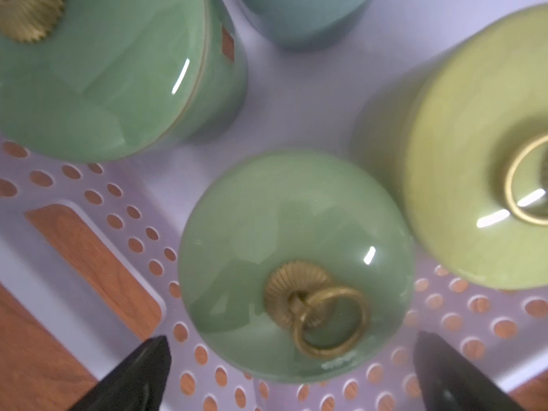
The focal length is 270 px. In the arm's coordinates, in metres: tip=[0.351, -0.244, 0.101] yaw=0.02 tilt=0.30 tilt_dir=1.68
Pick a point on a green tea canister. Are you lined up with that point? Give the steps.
Green tea canister: pixel (290, 244)
Where the gripper would land: (295, 341)
Offset right in the picture ~ -0.001 m
Offset up in the picture ~ 0.036 m
Picture right, in the arm's axes = (cos(yaw), sin(yaw)) = (cos(0.02), sin(0.02)) = (1.000, 0.020)
Picture up, in the arm's axes = (-sin(yaw), cos(yaw)) = (-0.020, 1.000)
Move = offset right * picture right + offset up * picture up = -0.001 * (1.000, 0.020) + 0.036 * (-0.020, 1.000) = (-0.002, 0.036) m
Goal = tip + move = (0.351, -0.244) + (-0.002, 0.036) = (0.349, -0.208) m
Distance to move = sqrt((-0.002)**2 + 0.036**2) = 0.036 m
Lined up (within 0.02 m)? 0.036 >= 0.02, so no
